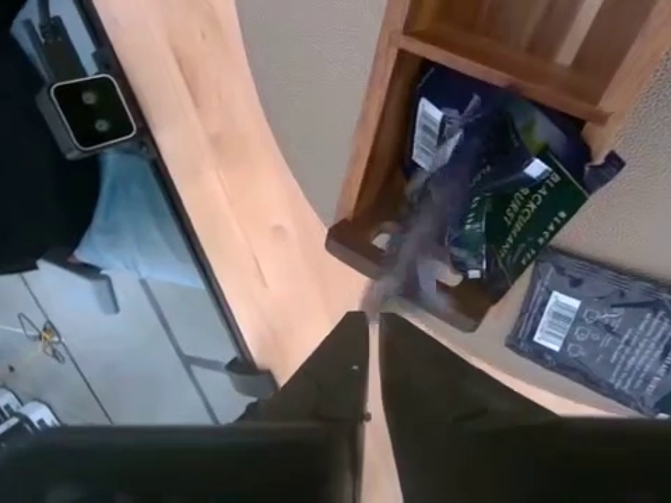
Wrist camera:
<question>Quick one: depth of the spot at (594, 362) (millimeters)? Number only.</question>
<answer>204</answer>
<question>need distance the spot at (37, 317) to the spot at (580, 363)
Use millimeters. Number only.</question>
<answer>3926</answer>
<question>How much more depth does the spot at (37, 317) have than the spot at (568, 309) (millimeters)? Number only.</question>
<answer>3132</answer>
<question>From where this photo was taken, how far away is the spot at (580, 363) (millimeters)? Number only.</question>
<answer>209</answer>
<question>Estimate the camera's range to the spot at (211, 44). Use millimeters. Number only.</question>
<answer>253</answer>
